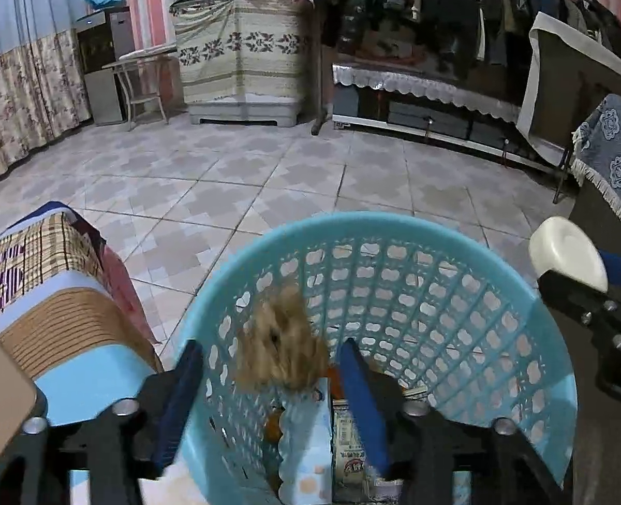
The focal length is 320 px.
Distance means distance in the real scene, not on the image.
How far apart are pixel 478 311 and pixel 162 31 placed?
2.76 metres

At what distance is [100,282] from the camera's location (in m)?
0.26

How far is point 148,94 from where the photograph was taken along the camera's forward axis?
81.69 inches

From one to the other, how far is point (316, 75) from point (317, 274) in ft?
6.37

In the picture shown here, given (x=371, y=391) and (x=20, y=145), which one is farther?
(x=20, y=145)

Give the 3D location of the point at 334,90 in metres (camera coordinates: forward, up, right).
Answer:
(1.739, 0.964, 0.164)

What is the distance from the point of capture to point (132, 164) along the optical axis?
1477mm

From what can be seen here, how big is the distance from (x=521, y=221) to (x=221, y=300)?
1471 mm

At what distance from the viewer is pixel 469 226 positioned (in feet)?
3.79

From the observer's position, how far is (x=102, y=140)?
1833 millimetres

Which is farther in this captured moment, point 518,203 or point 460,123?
point 460,123

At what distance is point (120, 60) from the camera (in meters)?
1.69

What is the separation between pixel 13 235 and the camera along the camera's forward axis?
0.26 m

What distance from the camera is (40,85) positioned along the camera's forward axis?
156.3 centimetres

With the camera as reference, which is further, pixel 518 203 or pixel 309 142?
pixel 309 142

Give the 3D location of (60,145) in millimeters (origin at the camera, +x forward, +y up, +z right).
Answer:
(1874, 902, -1949)

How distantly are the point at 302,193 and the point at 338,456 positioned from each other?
107.3cm
